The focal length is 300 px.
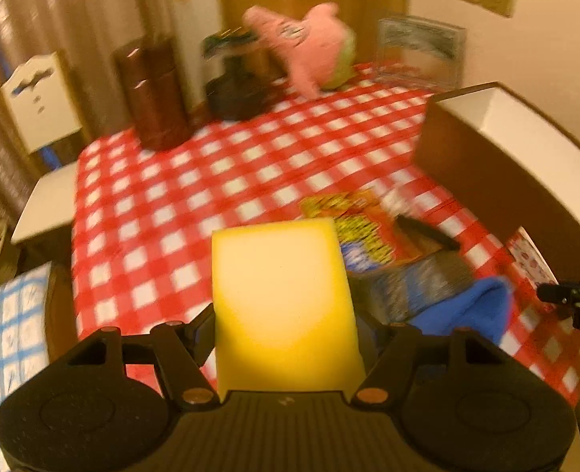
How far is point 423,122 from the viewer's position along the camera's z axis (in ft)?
1.206

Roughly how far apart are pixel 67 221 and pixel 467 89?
119.0cm

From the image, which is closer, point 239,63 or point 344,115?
point 239,63

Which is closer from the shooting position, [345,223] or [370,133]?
[345,223]

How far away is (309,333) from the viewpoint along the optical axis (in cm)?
12.9

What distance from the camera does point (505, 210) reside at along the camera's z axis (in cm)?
30.5

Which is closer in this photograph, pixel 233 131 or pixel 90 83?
pixel 233 131

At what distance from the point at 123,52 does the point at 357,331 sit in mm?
480

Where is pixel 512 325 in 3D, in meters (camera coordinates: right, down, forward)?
(0.262, 0.104, 0.266)

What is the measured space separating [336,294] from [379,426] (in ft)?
0.289

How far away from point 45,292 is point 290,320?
0.853 meters

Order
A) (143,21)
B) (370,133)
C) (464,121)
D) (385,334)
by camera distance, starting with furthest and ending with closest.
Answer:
1. (143,21)
2. (370,133)
3. (464,121)
4. (385,334)

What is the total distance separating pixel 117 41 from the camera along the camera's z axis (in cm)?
94.3

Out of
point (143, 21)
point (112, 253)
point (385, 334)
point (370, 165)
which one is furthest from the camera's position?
point (143, 21)

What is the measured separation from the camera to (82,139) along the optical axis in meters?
1.150

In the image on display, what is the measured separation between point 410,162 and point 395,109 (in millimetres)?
169

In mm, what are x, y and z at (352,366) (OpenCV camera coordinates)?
(28, 58, 123)

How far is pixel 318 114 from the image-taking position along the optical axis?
52.1cm

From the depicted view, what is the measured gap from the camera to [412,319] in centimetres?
22.7

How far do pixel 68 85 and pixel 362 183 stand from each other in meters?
1.171

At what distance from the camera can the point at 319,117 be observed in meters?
0.514

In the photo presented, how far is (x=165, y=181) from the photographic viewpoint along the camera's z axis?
0.428 meters

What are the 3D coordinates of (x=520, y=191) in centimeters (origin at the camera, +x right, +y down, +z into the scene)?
(27.2, -5.3, 27.1)
